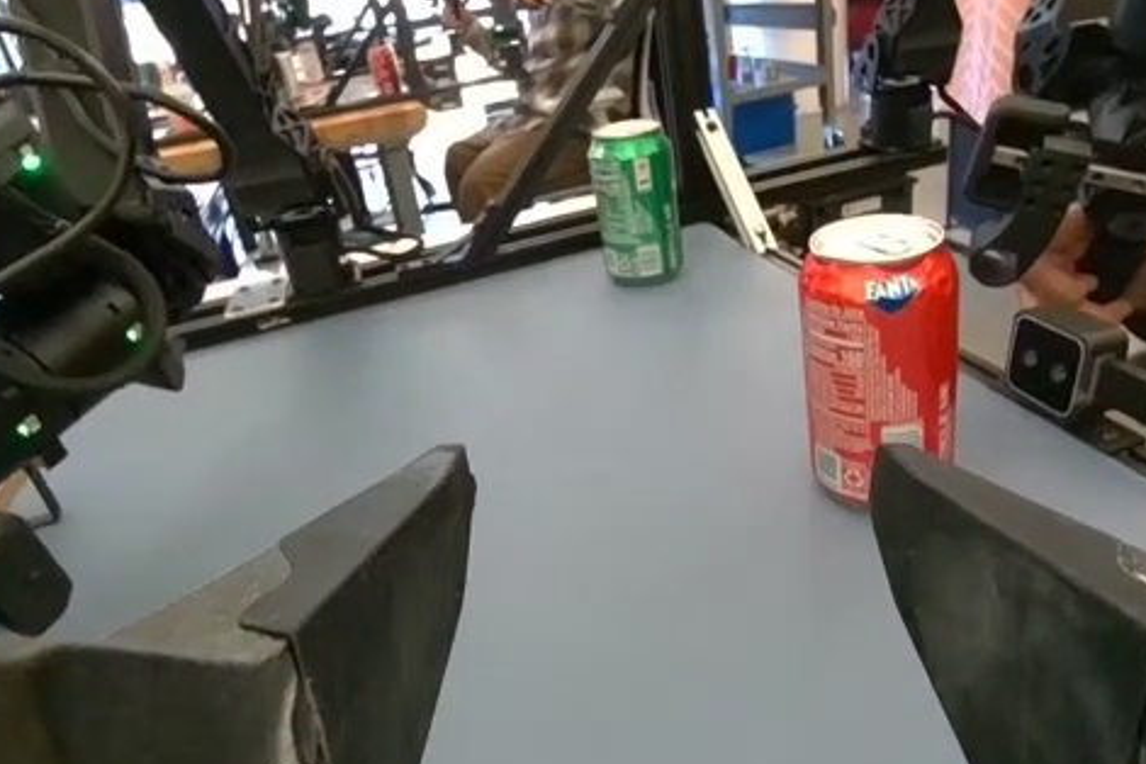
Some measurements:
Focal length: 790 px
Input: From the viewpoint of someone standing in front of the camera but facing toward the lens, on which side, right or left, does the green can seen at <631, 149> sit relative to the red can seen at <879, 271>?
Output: right
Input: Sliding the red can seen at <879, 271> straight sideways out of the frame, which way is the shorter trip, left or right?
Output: right
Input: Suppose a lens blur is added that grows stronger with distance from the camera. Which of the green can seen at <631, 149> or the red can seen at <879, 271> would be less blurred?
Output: the red can
